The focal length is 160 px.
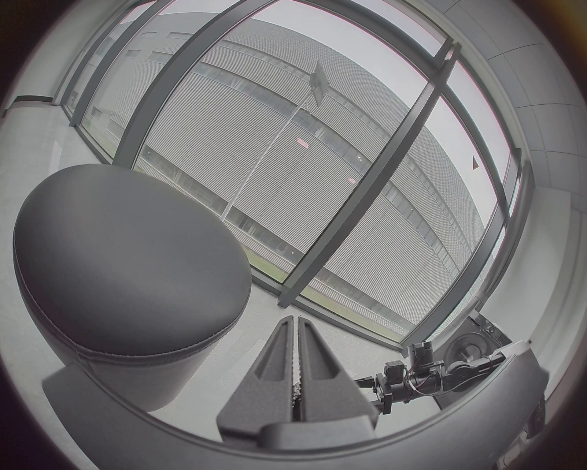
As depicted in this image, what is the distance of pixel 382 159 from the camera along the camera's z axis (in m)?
0.722

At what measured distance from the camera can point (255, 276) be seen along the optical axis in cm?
87.1

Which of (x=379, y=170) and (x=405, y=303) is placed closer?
(x=379, y=170)

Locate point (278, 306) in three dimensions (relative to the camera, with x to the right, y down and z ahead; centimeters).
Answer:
(-8.7, 39.4, 83.8)

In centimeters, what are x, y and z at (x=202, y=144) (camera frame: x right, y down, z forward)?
(-49.2, -48.6, 69.9)

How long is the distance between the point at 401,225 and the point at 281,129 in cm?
88.3

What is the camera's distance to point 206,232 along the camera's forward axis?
0.204 metres

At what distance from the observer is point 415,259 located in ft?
3.060

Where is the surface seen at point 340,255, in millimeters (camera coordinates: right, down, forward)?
(265, 116, 895)

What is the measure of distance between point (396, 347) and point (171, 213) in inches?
68.76

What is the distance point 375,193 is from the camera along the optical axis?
719 mm

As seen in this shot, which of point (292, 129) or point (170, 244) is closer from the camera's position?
point (170, 244)

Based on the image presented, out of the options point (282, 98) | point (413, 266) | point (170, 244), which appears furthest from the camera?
point (413, 266)

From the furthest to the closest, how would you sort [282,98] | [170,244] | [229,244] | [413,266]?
[413,266] > [282,98] > [229,244] > [170,244]

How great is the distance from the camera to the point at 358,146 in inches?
29.35

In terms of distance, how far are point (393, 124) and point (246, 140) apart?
32.87 inches

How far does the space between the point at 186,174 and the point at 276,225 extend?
0.583 meters

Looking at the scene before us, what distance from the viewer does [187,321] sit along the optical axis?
95 mm

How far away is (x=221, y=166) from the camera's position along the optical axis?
74.1 cm

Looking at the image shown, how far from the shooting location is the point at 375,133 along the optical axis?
72.4cm

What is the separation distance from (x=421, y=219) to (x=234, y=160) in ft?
3.861

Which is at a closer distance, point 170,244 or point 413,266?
point 170,244

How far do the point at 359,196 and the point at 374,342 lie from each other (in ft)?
3.680
